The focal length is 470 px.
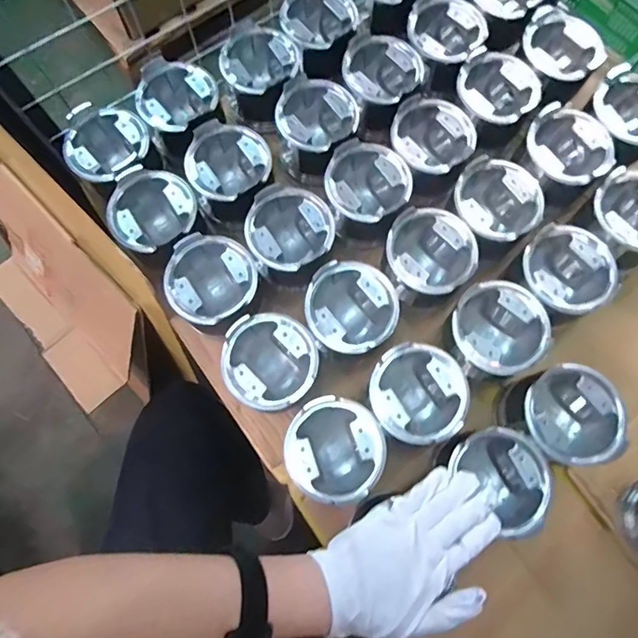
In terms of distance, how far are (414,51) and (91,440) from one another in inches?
39.84

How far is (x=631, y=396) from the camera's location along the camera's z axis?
1.879 feet

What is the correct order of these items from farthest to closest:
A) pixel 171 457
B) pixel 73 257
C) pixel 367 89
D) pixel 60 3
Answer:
pixel 73 257, pixel 171 457, pixel 367 89, pixel 60 3

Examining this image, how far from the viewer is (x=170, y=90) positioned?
599 mm

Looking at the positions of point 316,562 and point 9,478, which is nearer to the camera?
point 316,562

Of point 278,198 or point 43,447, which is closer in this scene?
point 278,198

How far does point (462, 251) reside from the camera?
0.529 metres

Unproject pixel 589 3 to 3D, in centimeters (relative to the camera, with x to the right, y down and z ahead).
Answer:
(76.1, -88.9, 131.4)

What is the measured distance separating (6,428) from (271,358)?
2.929ft

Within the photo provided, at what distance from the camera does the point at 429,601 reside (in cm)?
39.2

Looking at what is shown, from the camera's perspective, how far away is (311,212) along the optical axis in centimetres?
52.9

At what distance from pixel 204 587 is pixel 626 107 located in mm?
723

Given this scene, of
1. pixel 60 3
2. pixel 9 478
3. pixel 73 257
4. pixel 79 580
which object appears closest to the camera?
pixel 79 580

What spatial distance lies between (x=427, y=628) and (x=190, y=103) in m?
0.652

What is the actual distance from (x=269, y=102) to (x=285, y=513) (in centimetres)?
71.1

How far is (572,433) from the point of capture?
50.3 cm

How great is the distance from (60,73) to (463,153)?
0.477 metres

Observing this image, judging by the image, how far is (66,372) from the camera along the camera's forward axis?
0.894m

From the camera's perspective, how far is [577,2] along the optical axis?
132.9 cm

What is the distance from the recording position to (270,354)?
0.528 m

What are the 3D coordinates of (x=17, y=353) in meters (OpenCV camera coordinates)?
(-0.737, 0.085, 1.139)

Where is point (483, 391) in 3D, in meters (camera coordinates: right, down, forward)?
(0.204, 0.090, 0.580)
